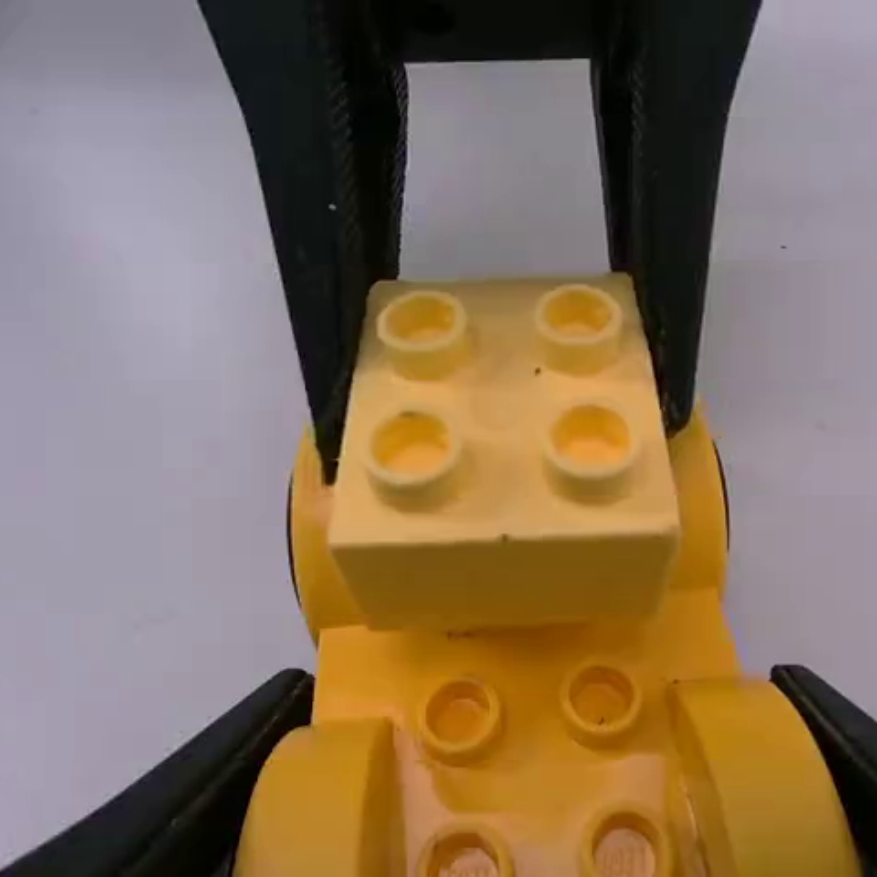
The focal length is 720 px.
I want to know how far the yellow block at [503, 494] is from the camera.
7.2 centimetres
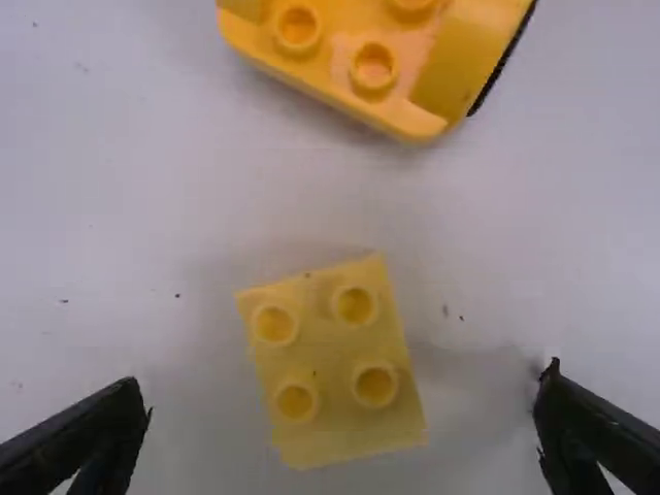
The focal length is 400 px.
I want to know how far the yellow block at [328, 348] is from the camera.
8.4 centimetres
